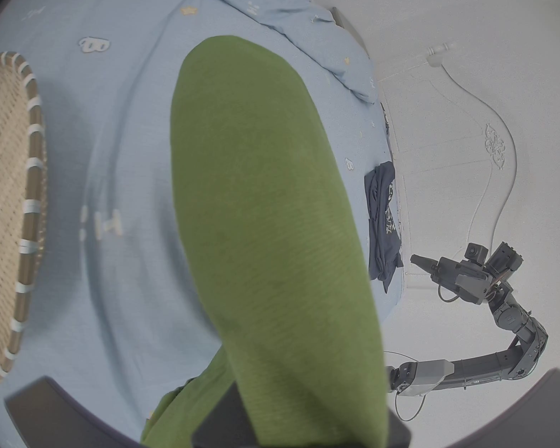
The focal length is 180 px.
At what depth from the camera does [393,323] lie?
2.810 feet

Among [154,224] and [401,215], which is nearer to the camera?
[154,224]

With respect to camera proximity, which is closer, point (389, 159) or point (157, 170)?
point (157, 170)

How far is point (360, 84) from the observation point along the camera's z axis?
58.5cm

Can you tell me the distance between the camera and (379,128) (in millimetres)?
786

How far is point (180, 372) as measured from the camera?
0.558ft

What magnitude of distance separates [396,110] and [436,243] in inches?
30.93

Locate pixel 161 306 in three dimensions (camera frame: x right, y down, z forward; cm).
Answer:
(-13.2, 8.9, 17.5)

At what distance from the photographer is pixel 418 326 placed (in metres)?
0.746

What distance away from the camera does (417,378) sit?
0.295m

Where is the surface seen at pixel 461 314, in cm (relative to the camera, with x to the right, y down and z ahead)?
(86.7, 43.6, 57.4)

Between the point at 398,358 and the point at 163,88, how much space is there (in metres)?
1.396

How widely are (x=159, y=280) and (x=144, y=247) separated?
0.127ft

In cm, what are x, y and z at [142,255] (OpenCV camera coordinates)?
(-14.6, 3.2, 17.1)

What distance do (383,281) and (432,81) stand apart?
112.6cm

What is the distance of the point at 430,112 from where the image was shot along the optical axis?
70.6cm

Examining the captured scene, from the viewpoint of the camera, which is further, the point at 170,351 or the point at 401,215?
the point at 401,215

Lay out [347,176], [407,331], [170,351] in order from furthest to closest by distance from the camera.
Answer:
[407,331] → [347,176] → [170,351]

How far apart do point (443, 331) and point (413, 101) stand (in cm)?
127.2

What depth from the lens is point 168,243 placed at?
0.191 m

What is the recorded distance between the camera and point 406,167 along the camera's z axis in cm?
83.7

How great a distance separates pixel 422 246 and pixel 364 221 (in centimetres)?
53.7

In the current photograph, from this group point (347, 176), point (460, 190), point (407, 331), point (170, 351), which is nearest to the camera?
point (170, 351)
